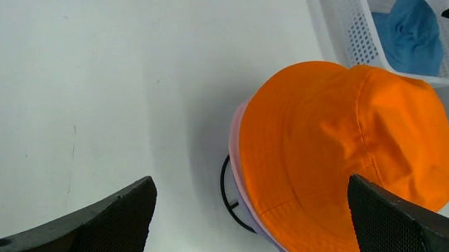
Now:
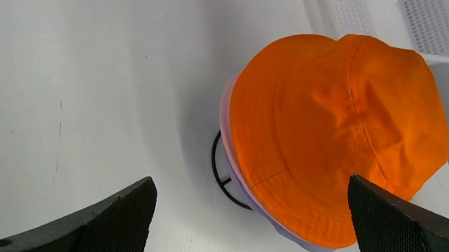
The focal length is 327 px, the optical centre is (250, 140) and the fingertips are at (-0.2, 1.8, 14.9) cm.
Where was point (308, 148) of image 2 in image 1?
[317, 178]
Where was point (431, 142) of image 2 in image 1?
[441, 174]
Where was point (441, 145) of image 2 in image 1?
out of view
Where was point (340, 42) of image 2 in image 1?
[349, 73]
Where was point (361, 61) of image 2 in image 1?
[370, 93]
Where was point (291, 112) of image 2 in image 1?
[299, 141]
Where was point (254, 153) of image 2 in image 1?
[262, 181]
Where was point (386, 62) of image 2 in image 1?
[395, 94]
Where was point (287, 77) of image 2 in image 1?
[297, 106]
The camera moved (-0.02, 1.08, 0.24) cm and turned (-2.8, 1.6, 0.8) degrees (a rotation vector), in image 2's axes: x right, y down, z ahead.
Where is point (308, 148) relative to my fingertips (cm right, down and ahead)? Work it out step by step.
Same point in image 1: (317, 178)
Lens distortion: small
Without the rotation = (317, 178) rotated by (2.8, -1.6, -0.8) degrees = (308, 161)
Parallax in y = 161 - 148 = 13 px
Pixels from centre = 161 - 140 = 21 px
Depth = (focal length × move down - pixels from centre × move ahead) / parallax = (327 × 1.08 - 21 × 0.24) / 13 = (353.16 - 5.04) / 13 = 348.12 / 13 = 26.8 cm
Right of the camera = (x - centre x) × depth / focal length = (308 - 250) × 26.8 / 327 = 4.8 cm
Down from the camera = (y - centre y) × depth / focal length = (148 - 140) × 26.8 / 327 = 0.7 cm
Offset = (right, down, depth) - fingertips = (4.8, 0.7, 26.8) - (-0.2, 1.8, 14.9) = (5.0, -1.1, 11.9) cm
Is that point where the fingertips would close? no
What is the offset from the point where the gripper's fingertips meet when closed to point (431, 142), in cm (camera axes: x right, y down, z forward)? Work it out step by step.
Same point in image 1: (441, 174)
Lens distortion: small
Without the rotation = (441, 174) rotated by (2.8, -1.6, -0.8) degrees = (429, 155)
Parallax in y = 155 - 142 = 13 px
Pixels from centre = 155 - 140 = 15 px
Depth = (focal length × move down - pixels from centre × move ahead) / parallax = (327 × 1.08 - 15 × 0.24) / 13 = (353.16 - 3.6) / 13 = 349.56 / 13 = 26.9 cm
Right of the camera ≈ 15.1 cm
Down from the camera ≈ 0.2 cm
Offset = (right, down, depth) - fingertips = (15.1, 0.2, 26.9) - (-0.2, 1.8, 14.9) = (15.3, -1.6, 12.0) cm
Is that point where the fingertips would close? no
